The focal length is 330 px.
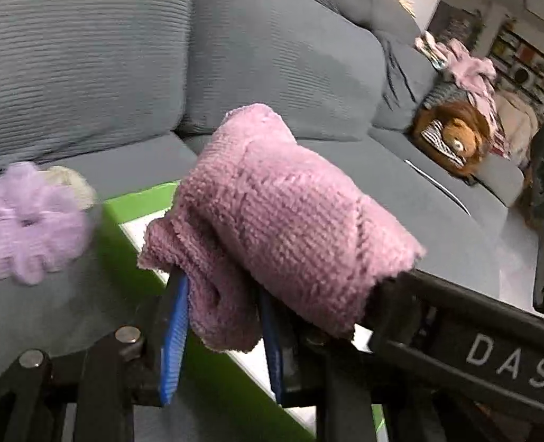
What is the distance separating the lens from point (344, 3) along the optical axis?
2.497 feet

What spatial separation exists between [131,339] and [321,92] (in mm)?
679

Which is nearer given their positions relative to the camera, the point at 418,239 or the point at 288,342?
the point at 288,342

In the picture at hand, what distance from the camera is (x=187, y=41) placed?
1.371ft

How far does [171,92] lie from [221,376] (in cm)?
39.3

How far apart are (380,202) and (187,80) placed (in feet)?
1.38

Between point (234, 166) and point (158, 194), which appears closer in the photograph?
point (234, 166)

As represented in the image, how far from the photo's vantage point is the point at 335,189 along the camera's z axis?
8.3 cm

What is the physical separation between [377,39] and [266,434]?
40.75 inches

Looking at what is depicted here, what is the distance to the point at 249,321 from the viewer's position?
4.02 inches

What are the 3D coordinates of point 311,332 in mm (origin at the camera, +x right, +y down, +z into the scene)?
(10, 28, 77)

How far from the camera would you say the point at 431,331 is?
57 mm

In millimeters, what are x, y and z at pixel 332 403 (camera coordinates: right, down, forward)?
(13, 36, 56)

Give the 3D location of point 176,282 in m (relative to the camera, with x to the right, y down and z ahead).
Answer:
(-0.028, 0.019, 0.093)

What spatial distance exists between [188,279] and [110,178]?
1.048ft

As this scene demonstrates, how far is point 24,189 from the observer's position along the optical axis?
0.735ft

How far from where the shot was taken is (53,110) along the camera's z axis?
293 mm

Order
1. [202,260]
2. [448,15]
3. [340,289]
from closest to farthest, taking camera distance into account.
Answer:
[340,289]
[202,260]
[448,15]

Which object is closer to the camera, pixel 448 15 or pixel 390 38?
pixel 390 38

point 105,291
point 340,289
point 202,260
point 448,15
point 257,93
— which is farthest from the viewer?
point 448,15

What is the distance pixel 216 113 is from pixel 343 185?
483 mm

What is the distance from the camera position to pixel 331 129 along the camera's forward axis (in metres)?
0.75

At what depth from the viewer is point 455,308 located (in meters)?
0.05
